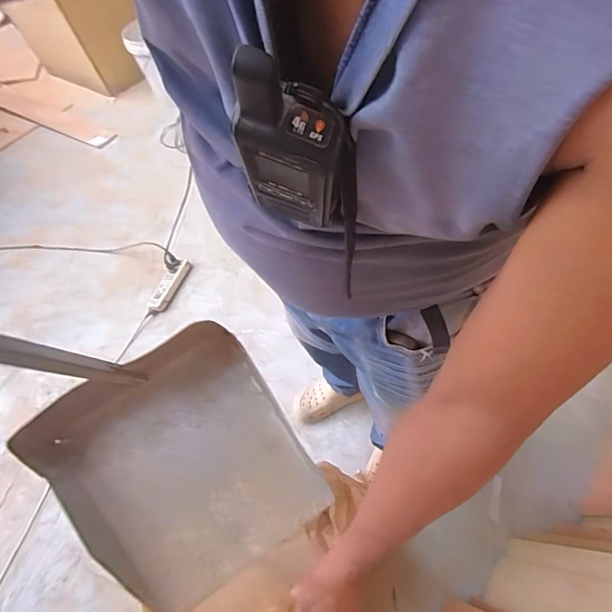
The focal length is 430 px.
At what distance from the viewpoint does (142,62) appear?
2.249m

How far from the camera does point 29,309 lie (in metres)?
1.723

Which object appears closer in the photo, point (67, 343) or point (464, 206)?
point (464, 206)

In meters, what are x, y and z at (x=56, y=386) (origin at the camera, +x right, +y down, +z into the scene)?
(-0.817, 0.274, 1.506)

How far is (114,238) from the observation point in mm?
1892

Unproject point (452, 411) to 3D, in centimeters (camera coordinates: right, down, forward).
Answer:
(10.8, 7.8, 29.5)

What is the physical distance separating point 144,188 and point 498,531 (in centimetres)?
194.1

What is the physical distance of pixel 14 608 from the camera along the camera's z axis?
3.641 ft

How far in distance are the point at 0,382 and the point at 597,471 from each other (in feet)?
5.829

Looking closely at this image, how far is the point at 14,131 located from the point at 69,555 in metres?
2.170

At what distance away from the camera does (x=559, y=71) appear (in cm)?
13.4

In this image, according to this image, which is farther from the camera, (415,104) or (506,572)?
(506,572)

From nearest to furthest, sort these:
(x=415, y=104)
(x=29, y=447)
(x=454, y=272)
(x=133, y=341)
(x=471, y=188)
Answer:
(x=415, y=104) < (x=471, y=188) < (x=454, y=272) < (x=29, y=447) < (x=133, y=341)

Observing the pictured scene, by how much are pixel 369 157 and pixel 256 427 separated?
0.510 m

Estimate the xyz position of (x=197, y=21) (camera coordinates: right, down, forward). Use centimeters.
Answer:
(-5.0, -13.5, 22.2)

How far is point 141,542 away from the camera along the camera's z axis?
22.85 inches

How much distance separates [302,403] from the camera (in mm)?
1250

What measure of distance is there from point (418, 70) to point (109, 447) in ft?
2.049

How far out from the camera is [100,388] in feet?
1.969

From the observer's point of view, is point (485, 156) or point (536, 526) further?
point (536, 526)

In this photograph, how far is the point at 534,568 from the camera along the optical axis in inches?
32.85

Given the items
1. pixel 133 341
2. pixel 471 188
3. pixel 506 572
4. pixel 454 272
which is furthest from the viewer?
pixel 133 341

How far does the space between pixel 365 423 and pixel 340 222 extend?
99.7 cm
